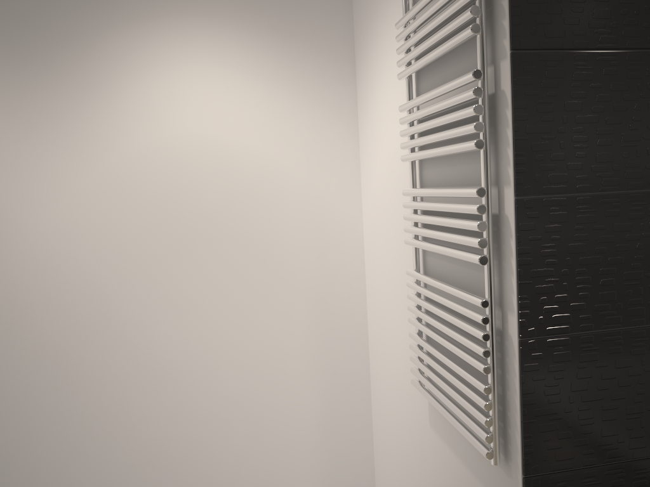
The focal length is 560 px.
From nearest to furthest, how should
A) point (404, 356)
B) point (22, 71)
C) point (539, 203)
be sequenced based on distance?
point (539, 203) → point (404, 356) → point (22, 71)

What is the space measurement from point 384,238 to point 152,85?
1025 millimetres

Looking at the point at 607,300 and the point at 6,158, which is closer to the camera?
the point at 607,300

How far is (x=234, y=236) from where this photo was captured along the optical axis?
7.13ft

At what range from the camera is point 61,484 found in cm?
211

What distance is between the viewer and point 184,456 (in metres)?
2.18

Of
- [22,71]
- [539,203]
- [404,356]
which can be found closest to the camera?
[539,203]

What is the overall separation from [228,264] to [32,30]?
109cm

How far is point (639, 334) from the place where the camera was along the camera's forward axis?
3.79 ft

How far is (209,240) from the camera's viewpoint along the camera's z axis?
7.07 ft

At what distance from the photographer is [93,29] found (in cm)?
204

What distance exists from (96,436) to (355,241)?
1237mm

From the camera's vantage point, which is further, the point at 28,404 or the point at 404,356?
the point at 28,404

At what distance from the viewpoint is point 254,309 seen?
7.22ft

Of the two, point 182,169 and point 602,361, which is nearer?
point 602,361

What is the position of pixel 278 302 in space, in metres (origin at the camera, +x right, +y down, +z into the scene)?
(-0.18, 0.30, 2.22)

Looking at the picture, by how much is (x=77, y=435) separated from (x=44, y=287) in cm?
57

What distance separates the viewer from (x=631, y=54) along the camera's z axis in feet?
3.66

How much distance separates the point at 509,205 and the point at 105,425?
1.76m

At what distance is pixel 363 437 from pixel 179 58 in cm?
167

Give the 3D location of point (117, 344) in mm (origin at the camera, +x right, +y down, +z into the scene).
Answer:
(-779, 448, 2116)

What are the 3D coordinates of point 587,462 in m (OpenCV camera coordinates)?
(0.54, 0.49, 1.15)

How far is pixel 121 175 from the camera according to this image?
208cm
